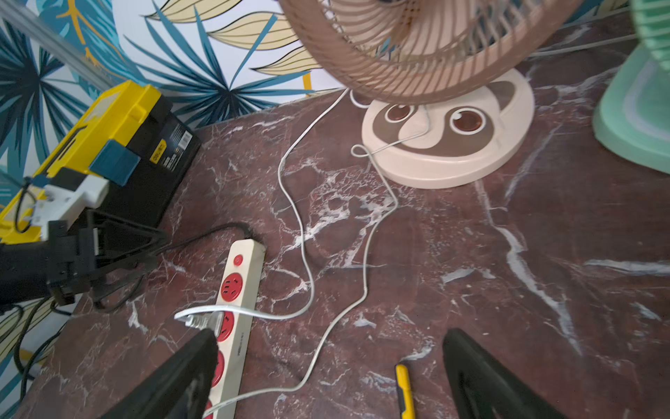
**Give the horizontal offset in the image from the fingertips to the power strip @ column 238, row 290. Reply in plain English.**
12.7 centimetres to the left to line up with the power strip @ column 238, row 290.

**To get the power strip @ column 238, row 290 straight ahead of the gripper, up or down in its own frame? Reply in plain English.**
In gripper coordinates, the vertical direction toward the power strip @ column 238, row 290 is down.

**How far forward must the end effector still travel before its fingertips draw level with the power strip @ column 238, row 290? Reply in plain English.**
The power strip @ column 238, row 290: 17.7 centimetres.

